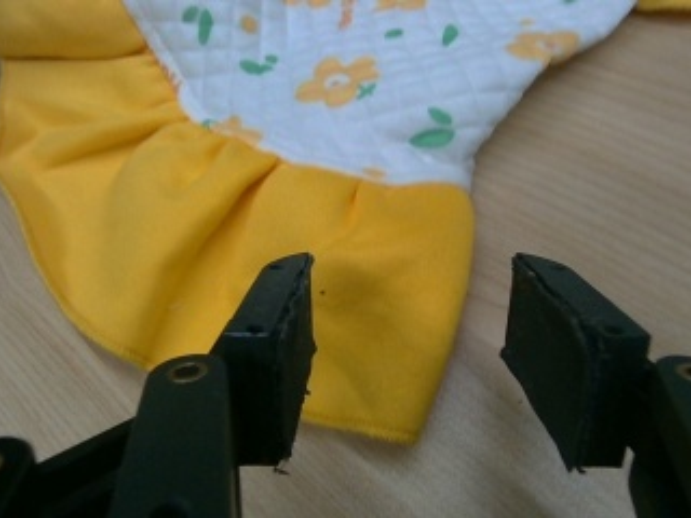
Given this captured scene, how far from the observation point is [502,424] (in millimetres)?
115

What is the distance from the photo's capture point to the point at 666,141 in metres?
0.153

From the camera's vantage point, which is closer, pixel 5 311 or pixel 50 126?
pixel 5 311

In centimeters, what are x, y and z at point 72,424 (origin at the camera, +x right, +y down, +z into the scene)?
(-7.5, 4.5, 13.2)

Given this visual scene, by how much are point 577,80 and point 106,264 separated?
17.7cm

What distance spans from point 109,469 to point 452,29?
0.171m

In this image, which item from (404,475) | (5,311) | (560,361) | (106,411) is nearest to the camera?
(560,361)

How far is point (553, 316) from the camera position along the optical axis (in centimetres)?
7.7

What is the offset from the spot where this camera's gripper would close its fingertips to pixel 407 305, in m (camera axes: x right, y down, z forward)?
(0.002, 0.006, 0.014)

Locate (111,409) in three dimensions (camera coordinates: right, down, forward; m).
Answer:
(-0.064, 0.041, 0.133)

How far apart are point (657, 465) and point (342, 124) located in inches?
4.94

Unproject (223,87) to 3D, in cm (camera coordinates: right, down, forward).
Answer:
(-4.5, -6.4, 17.8)

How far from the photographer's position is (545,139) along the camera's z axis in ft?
0.526

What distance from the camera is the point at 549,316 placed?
78mm

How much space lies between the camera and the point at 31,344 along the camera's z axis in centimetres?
14.7

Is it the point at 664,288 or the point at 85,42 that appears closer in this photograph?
the point at 664,288

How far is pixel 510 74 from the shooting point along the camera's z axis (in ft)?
0.483

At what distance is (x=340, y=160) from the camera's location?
0.484ft

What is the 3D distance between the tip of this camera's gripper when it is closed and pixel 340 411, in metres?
0.037

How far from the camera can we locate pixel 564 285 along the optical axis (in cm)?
8.1

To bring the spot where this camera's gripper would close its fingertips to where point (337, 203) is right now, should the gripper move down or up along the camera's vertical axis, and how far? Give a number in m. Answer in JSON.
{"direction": "up", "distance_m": 0.023}

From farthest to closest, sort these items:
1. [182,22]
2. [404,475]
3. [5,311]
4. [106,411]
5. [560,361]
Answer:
[182,22] > [5,311] > [106,411] > [404,475] > [560,361]

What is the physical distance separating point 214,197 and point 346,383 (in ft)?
0.229

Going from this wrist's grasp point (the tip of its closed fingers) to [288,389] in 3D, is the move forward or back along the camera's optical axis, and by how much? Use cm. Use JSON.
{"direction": "back", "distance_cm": 3.6}

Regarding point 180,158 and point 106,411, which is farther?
point 180,158

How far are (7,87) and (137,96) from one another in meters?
0.056

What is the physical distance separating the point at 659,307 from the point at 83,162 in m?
0.197
